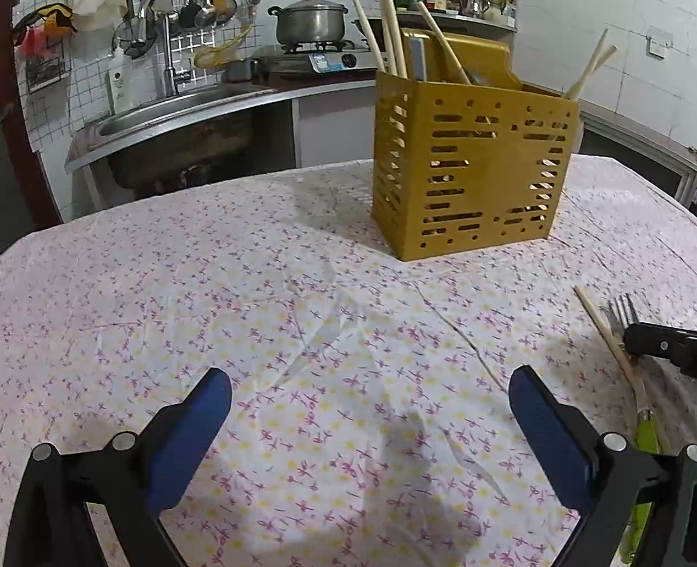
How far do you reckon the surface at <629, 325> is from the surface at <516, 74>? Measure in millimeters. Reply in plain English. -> distance from the surface at <629, 325> to the surface at <516, 74> is roughly 1950 millimetres
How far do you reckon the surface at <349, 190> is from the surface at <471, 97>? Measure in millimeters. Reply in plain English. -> distance from the surface at <349, 190> to the surface at <471, 97> is roughly 168 millimetres
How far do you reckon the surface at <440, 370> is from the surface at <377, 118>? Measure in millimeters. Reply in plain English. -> distance from the surface at <440, 370> to the surface at <377, 118> is roughly 185 millimetres
